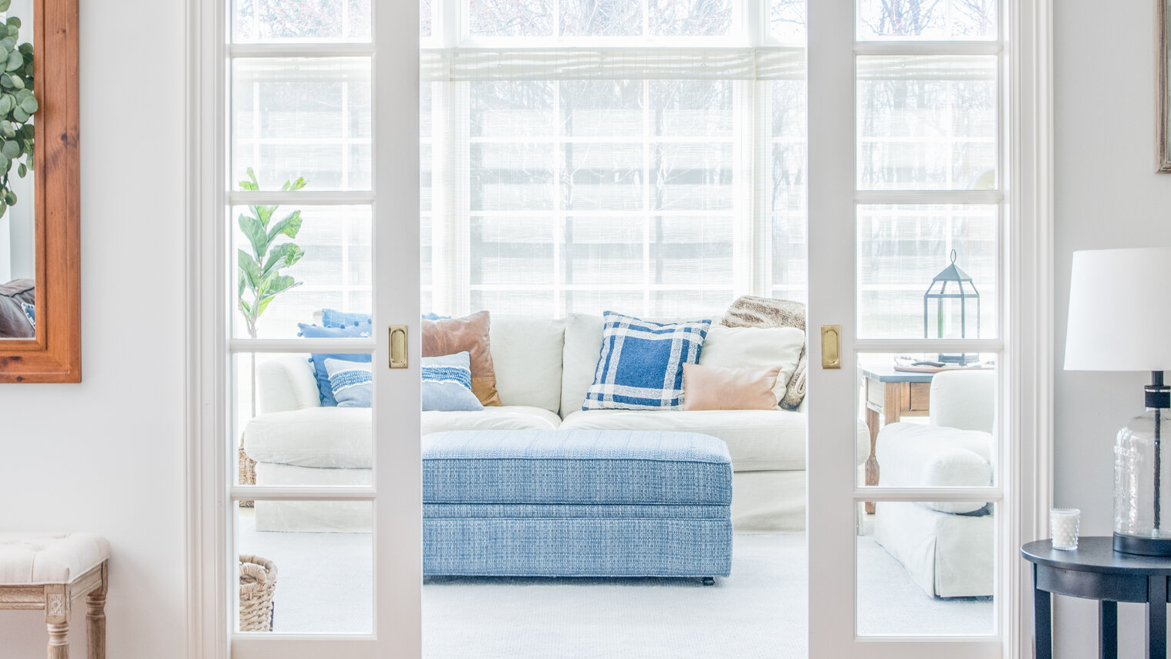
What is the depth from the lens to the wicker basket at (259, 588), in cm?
301.4
